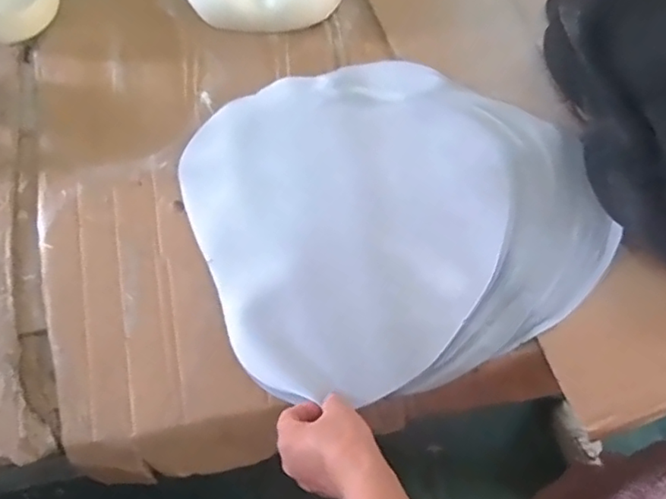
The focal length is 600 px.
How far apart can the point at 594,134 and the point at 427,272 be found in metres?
0.213

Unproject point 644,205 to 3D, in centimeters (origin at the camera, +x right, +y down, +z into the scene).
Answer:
(29.1, -4.0, 54.5)

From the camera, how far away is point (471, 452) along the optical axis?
3.951 ft

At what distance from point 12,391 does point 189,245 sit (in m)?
0.228

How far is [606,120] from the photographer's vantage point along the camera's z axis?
0.581m

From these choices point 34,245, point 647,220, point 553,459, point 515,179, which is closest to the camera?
point 647,220

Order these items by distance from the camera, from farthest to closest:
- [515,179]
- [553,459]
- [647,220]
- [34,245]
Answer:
[553,459] → [34,245] → [515,179] → [647,220]

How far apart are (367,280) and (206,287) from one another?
0.558ft

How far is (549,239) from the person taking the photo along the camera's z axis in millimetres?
586

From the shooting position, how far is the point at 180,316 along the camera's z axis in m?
0.634

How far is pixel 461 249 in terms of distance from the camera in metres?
0.591

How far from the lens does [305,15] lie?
70.5 cm

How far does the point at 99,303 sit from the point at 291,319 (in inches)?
8.48

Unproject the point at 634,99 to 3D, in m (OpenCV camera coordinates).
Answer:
(0.296, -0.147, 0.577)

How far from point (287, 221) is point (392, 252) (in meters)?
0.112

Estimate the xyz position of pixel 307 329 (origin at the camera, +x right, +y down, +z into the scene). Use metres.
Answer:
(-0.023, 0.079, 0.586)

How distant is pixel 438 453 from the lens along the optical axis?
120.8 centimetres

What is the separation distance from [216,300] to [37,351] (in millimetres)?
194

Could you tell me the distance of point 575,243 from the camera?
58.3 centimetres

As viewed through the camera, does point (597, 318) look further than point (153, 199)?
No

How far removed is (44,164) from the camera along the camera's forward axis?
2.312 ft

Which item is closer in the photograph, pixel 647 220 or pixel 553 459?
pixel 647 220
